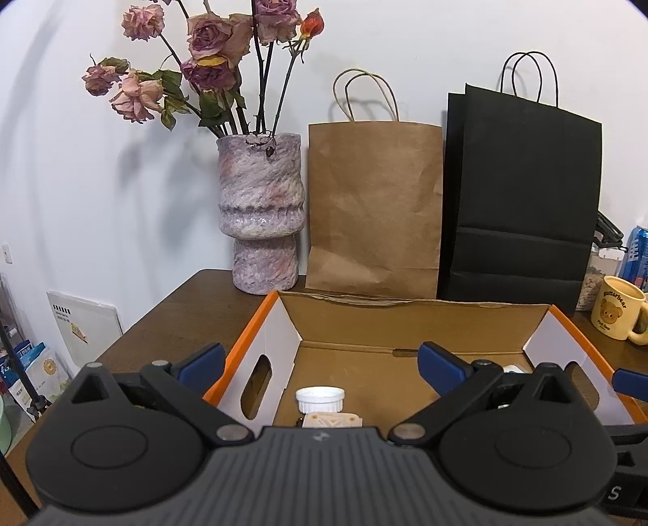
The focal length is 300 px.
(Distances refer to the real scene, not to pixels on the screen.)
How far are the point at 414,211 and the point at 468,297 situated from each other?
14.8 centimetres

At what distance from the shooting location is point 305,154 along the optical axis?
18.58 inches

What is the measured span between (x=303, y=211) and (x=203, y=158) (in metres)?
0.234

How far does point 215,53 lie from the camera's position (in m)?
0.250

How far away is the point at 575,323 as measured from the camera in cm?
35.9

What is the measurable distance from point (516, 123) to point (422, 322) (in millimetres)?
299

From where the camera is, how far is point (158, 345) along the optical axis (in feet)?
1.070

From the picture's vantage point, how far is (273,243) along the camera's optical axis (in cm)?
43.8

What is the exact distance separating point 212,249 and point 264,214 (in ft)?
0.741

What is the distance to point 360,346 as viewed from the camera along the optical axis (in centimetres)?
33.2

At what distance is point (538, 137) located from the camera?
12.23 inches

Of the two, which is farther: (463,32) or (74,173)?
(74,173)

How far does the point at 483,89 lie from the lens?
0.309m

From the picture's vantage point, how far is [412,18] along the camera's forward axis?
0.356 m

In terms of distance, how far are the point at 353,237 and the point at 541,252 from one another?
0.291 m

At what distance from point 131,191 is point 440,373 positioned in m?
0.684

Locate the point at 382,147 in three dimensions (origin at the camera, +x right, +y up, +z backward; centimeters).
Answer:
(8.7, 17.6, -40.4)

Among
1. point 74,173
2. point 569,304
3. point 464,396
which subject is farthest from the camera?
point 74,173

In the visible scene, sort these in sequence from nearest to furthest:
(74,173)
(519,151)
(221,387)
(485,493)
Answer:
(485,493) < (221,387) < (519,151) < (74,173)

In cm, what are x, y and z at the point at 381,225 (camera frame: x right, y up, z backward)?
(8.6, 6.5, -43.1)

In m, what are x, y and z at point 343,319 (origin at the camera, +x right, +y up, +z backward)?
(0.022, -0.052, -0.321)

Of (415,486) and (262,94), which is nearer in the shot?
(415,486)

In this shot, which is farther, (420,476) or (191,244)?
(191,244)
